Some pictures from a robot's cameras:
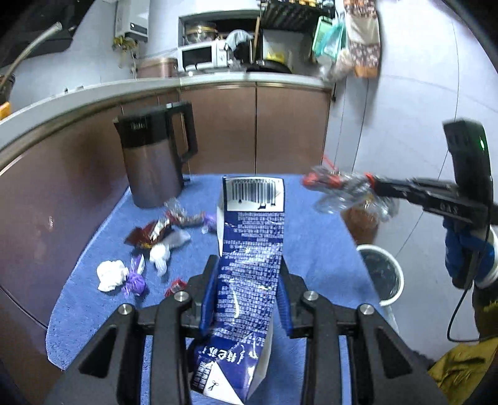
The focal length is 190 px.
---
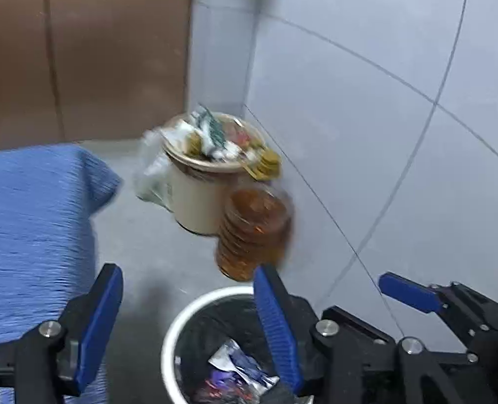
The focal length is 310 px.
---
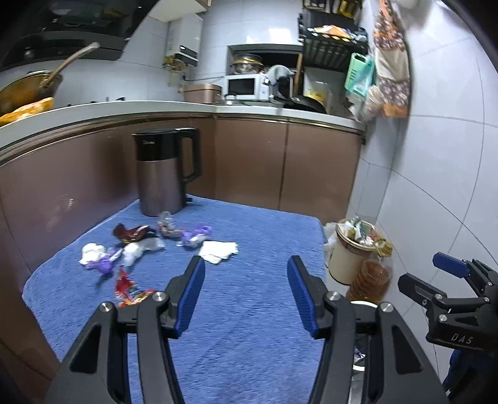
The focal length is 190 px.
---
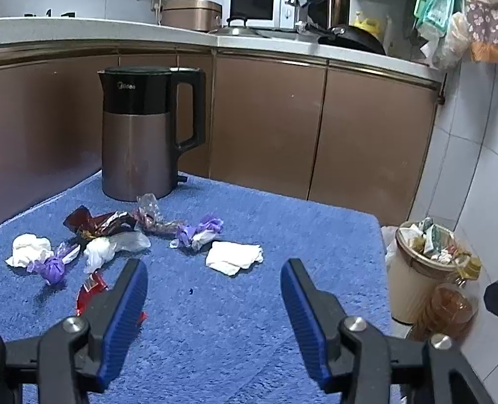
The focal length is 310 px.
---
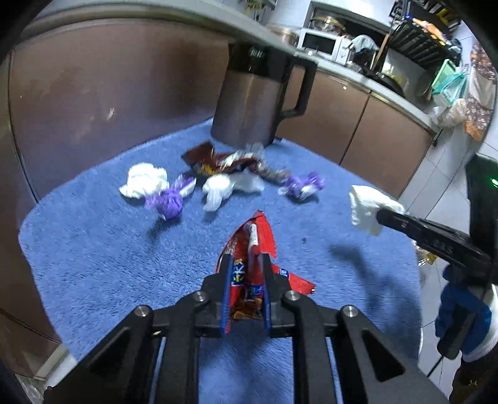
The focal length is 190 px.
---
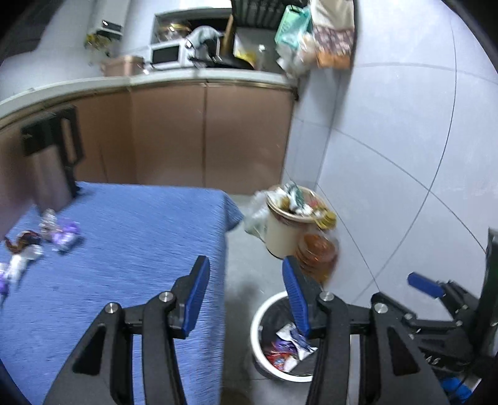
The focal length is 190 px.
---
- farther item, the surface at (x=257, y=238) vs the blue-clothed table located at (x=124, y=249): surface at (x=257, y=238)
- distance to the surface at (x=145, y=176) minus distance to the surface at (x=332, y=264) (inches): 16
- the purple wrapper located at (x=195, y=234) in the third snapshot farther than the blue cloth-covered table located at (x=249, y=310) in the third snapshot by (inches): 5
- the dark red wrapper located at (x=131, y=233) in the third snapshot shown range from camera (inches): 14
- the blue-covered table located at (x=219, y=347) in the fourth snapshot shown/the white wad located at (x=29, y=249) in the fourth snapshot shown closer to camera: blue-covered table
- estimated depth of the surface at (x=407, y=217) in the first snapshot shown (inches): 23
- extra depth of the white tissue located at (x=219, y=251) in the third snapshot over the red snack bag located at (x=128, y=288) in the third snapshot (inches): 6
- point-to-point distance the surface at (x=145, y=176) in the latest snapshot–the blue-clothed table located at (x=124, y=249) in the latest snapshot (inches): 38
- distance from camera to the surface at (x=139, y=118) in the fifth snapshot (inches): 12
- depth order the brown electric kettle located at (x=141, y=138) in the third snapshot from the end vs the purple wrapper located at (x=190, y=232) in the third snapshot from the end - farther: brown electric kettle
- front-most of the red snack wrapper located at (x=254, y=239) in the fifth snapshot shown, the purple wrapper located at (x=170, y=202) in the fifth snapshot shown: red snack wrapper
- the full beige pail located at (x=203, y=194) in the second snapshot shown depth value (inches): 30
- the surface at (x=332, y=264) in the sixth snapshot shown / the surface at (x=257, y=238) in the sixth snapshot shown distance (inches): 17
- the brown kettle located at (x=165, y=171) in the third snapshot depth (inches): 19
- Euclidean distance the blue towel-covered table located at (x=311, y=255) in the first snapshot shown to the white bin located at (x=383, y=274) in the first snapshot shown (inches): 20
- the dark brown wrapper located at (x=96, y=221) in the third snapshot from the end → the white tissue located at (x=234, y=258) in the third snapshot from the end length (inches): 8
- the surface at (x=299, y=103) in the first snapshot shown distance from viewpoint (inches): 38
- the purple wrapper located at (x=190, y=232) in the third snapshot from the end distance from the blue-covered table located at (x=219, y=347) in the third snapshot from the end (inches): 7
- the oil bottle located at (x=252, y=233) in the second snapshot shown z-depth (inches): 27
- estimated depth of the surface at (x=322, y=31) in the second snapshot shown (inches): 20
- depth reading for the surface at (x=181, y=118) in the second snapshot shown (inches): 32
